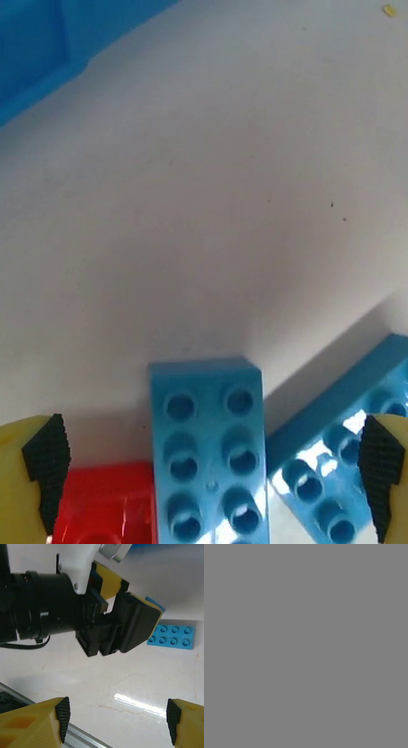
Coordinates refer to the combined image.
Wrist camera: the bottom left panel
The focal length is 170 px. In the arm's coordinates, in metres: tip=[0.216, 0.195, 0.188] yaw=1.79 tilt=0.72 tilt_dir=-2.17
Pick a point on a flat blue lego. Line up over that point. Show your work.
Flat blue lego: at (172, 636)
Going straight down, the gripper lands at: (179, 673)
Error right in the image ~ -0.007 m
Error up in the image ~ 0.053 m
Image right, in the arm's axes = (cos(yaw), sin(yaw)) = (cos(1.79), sin(1.79)) = (-0.217, 0.976)
Image up, in the arm's axes = (-sin(yaw), cos(yaw)) = (-0.976, -0.217)
Move = error right * image right + error up * image up = -0.007 * (-0.217, 0.976) + 0.053 * (-0.976, -0.217) = (-0.050, -0.018) m
Goal = tip + move = (0.216, 0.195) + (-0.050, -0.018) = (0.166, 0.177) m
Length of the move = sqrt((-0.050)**2 + (-0.018)**2) = 0.053 m
Already lined up (within 0.02 m)? 0.053 >= 0.02, so no
